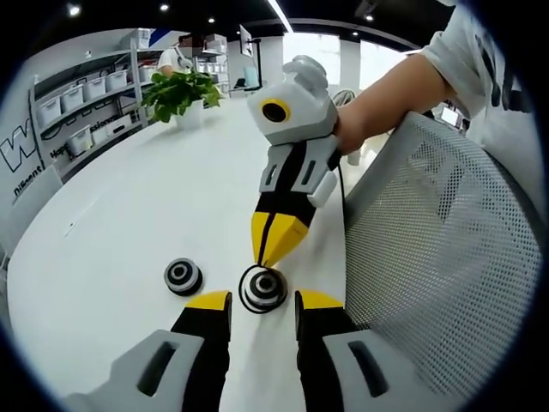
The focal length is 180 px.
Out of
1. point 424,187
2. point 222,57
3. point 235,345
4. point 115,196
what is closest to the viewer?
point 235,345

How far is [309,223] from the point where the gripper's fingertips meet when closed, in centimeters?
6.4

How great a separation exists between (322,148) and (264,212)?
8.0 centimetres

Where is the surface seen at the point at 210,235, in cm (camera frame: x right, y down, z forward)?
(-8.3, 3.6, 23.9)

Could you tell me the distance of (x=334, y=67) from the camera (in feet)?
12.148

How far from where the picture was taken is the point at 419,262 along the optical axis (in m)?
0.134

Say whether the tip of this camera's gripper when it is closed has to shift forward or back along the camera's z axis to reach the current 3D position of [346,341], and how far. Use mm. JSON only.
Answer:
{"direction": "back", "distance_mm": 62}

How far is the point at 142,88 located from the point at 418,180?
3.147m

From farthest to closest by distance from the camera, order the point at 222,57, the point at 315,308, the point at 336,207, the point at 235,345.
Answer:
the point at 222,57
the point at 336,207
the point at 235,345
the point at 315,308

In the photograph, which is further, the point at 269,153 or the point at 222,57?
the point at 222,57

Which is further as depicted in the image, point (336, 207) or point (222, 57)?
point (222, 57)

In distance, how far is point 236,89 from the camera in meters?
1.647

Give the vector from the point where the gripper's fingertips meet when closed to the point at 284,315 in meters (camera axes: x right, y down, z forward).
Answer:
(0.009, 0.047, 0.043)

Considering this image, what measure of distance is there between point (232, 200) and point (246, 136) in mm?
338

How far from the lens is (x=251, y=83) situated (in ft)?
5.497

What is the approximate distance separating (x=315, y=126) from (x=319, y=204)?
0.071 meters

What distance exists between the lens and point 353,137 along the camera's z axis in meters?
0.196

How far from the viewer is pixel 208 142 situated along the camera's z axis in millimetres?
524

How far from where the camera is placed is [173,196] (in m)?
0.310

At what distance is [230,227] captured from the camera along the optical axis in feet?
0.819

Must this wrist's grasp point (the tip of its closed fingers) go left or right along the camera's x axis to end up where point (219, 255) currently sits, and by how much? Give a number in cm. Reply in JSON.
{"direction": "left", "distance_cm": 6.8}

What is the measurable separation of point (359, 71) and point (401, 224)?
5.686 metres

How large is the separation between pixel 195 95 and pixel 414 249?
838 millimetres

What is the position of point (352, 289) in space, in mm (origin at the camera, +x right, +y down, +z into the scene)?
(108, 107, 208)

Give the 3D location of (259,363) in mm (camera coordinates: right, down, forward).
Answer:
(-11, 139, 120)

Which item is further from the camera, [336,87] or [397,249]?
[336,87]

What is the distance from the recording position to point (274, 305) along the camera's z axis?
0.157 meters
